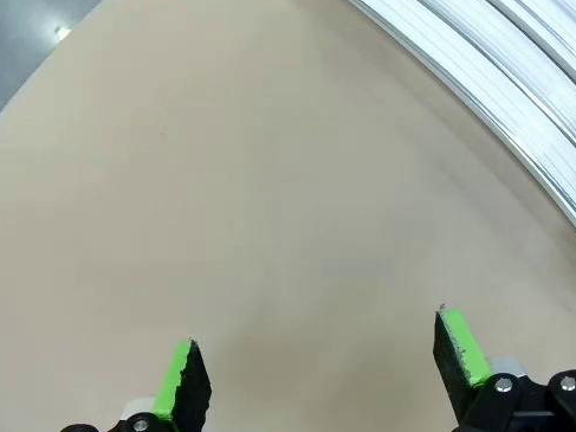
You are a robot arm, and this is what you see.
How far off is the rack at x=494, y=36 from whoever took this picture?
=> Around 23.3 centimeters.
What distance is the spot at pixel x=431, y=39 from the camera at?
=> Around 24.2 centimeters.
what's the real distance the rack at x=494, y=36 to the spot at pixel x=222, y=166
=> Around 19.4 centimeters.
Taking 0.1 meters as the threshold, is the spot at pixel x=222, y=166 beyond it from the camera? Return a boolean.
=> True
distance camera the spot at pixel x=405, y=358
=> Around 23.4 centimeters.
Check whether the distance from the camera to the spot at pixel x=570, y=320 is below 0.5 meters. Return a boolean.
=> True
